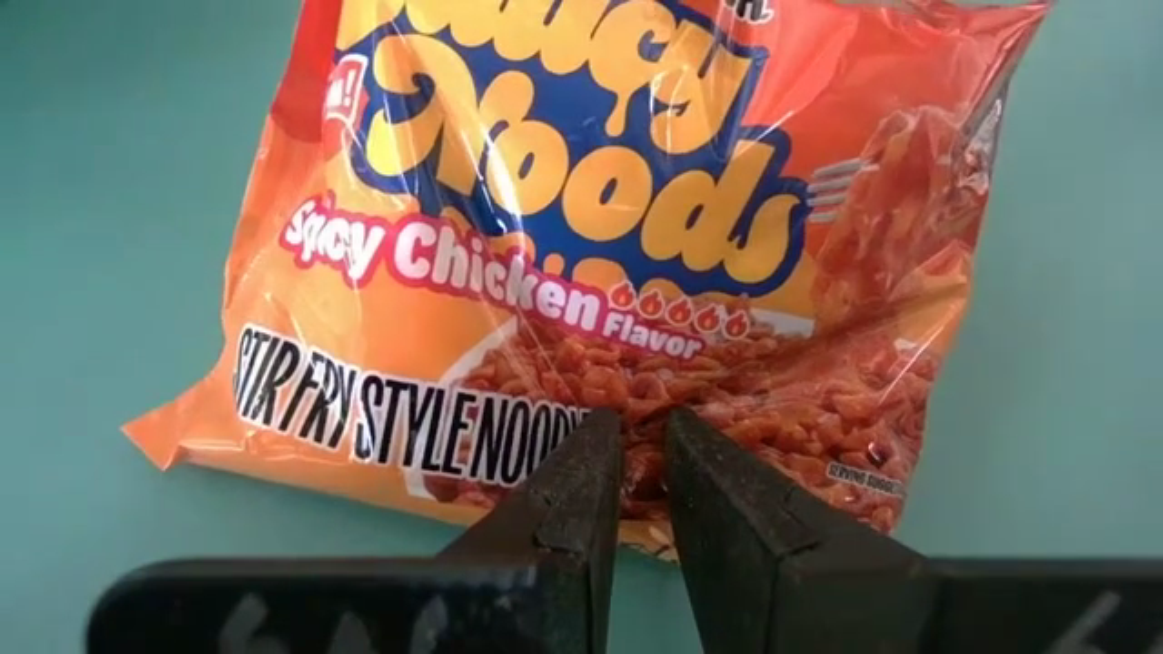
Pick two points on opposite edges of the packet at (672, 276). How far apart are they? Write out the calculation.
Physical size ≈ 13.0 cm
Edges: (227, 273), (968, 279)
Size in pixels = √((968 - 227)² + (279 - 273)²) = 741 px
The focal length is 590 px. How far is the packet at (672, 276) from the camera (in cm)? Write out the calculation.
Distance from the camera = focal length · physical size / size in pixels = 590 · 13.0 / 741 = 10.4 cm
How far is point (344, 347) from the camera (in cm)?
9.5
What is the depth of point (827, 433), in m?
0.10
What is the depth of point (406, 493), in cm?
9.7
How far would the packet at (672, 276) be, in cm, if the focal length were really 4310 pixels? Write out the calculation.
Distance from the camera = focal length · physical size / size in pixels = 4310 · 13.0 / 741 = 75.6 cm
